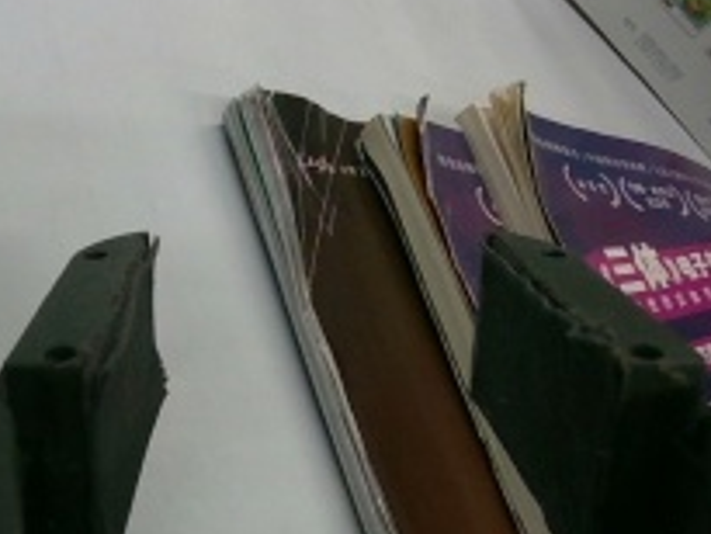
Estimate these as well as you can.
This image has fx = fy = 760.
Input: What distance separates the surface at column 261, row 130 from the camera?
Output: That's 19.1 centimetres.
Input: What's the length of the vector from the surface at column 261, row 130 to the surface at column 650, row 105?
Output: Straight line: 27.4 centimetres.
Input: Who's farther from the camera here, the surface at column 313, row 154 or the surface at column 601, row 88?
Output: The surface at column 601, row 88, by depth.
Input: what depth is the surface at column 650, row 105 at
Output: Its depth is about 39.9 centimetres.
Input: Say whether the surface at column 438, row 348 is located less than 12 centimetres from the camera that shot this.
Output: no
